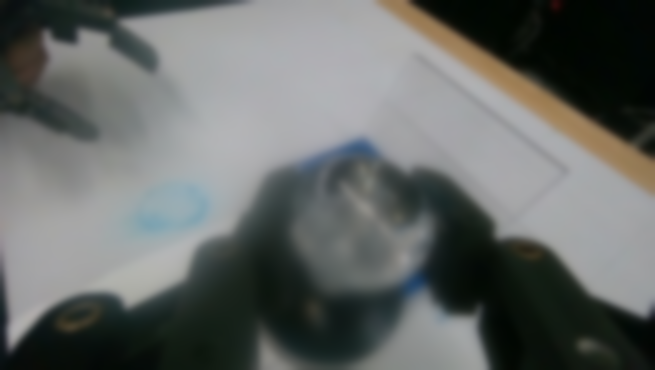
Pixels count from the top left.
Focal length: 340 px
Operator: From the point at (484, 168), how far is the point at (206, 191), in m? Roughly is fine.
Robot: 0.21
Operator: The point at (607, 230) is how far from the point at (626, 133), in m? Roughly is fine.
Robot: 1.58
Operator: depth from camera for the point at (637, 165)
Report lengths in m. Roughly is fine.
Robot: 0.38
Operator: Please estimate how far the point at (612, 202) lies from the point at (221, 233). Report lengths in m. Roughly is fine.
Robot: 0.35
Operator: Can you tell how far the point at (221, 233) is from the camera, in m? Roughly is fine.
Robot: 0.25
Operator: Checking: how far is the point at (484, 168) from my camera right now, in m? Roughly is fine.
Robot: 0.24
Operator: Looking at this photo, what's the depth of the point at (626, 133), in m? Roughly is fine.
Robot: 1.44
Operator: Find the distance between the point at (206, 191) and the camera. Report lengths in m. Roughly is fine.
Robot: 0.27
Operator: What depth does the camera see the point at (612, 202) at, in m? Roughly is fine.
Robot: 0.31
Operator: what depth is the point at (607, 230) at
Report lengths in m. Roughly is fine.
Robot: 0.29
